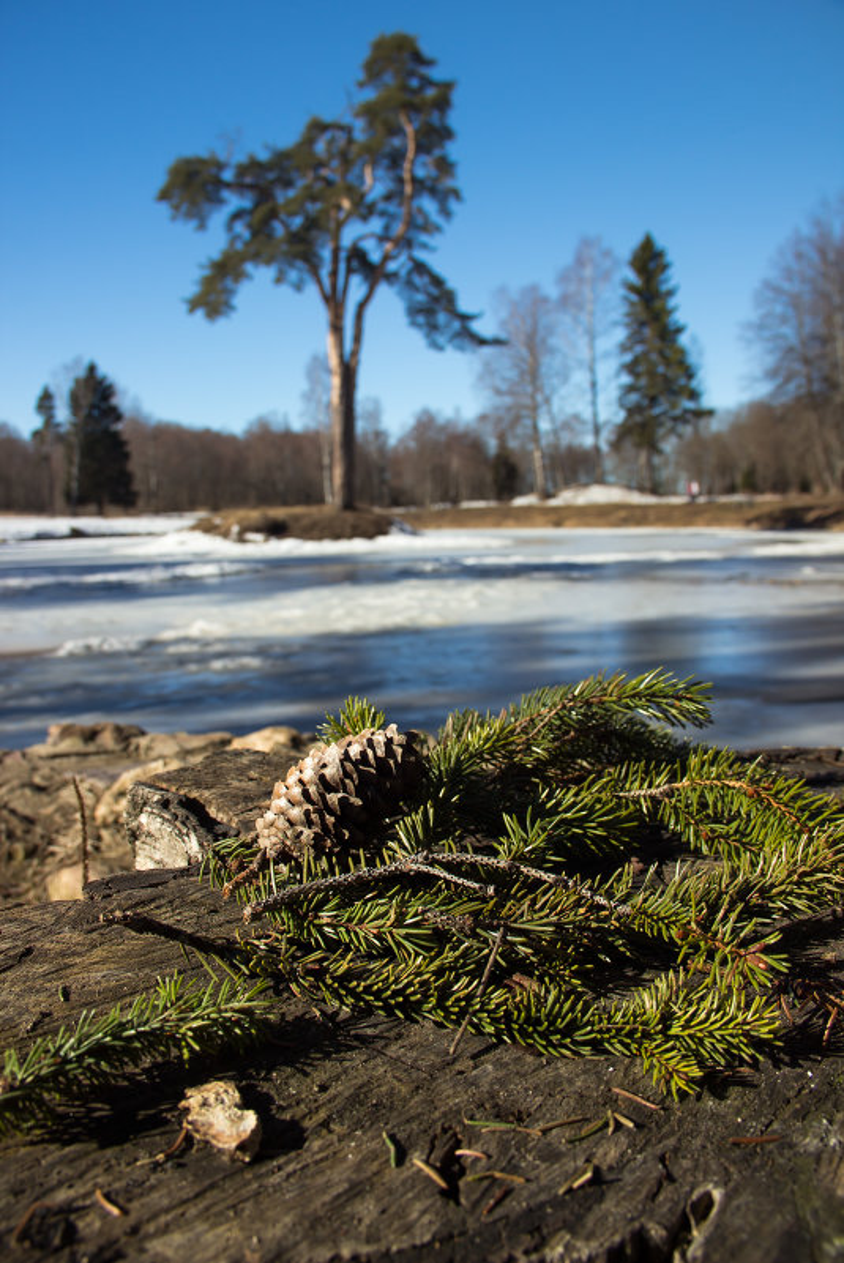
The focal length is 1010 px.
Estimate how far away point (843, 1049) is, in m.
0.321
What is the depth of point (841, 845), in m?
0.371
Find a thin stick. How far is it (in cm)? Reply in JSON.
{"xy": [429, 871], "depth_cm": 34.1}
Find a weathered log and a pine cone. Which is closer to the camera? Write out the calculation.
Weathered log: at (199, 806), depth ≈ 49.2 cm
Pine cone: at (341, 793), depth ≈ 37.1 cm
Comparison: 37.1 < 49.2
Closer: pine cone
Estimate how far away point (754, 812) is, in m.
0.409
